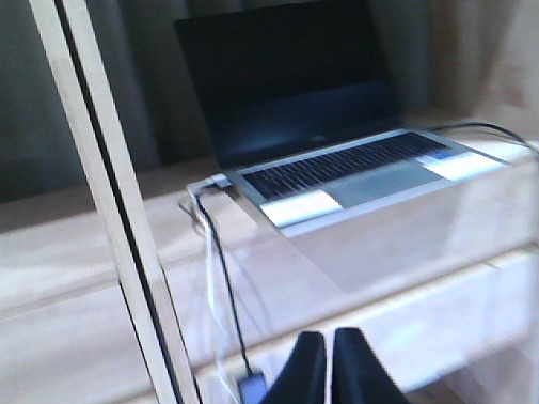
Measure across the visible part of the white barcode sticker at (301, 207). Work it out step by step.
Actual span ~ 8.1 cm
Opposite edges: (266, 216), (334, 199)
Span in the image = sqrt((334 - 266)**2 + (216 - 199)**2) = 70 px
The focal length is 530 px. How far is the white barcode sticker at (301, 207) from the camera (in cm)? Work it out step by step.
Distance from the camera = focal length * actual span / span in the image = 530 * 8.1 / 70 = 61.3 cm
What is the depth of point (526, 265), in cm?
82.7
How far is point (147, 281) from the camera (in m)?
0.562
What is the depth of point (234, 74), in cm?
74.2
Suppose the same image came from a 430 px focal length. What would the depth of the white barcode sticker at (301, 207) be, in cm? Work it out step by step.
Distance from the camera = focal length * actual span / span in the image = 430 * 8.1 / 70 = 49.8 cm
